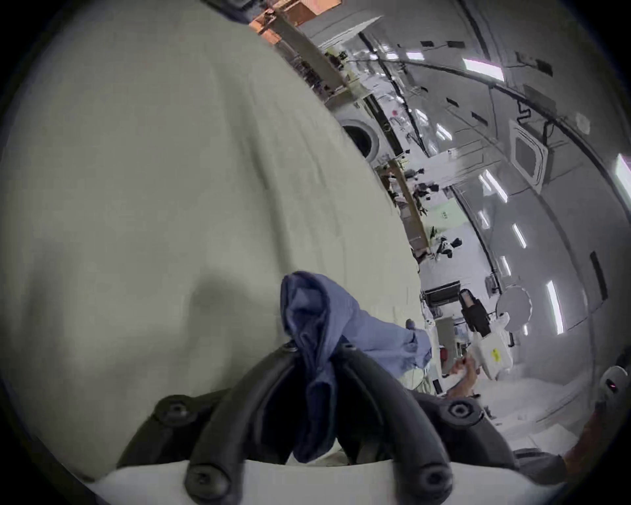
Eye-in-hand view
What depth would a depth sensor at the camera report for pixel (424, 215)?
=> Around 446 centimetres.
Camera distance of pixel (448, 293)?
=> Around 516 centimetres.
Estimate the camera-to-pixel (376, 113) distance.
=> Around 104 centimetres.
